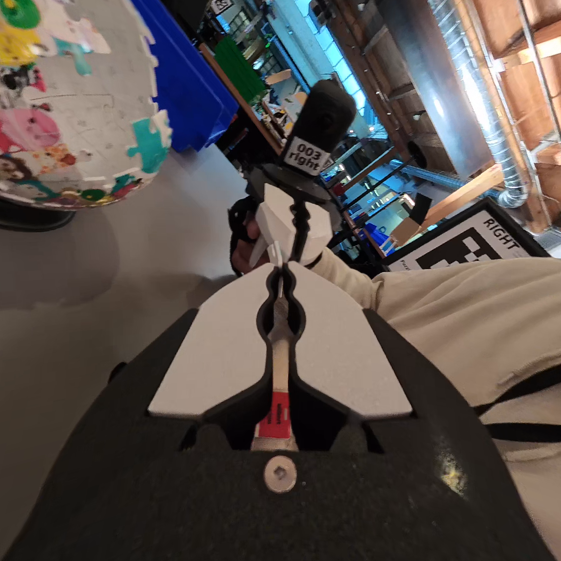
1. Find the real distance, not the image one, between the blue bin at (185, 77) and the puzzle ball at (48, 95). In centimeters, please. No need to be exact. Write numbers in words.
thirty-three centimetres
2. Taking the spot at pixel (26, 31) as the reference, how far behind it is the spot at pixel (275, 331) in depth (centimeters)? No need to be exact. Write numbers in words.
twenty-eight centimetres
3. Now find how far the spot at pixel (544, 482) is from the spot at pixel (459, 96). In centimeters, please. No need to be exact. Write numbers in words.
four hundred seventy-eight centimetres
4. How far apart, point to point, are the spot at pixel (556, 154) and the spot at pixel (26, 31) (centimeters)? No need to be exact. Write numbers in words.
four hundred eighty centimetres
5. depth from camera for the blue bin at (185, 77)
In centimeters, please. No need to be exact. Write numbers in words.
thirty-seven centimetres
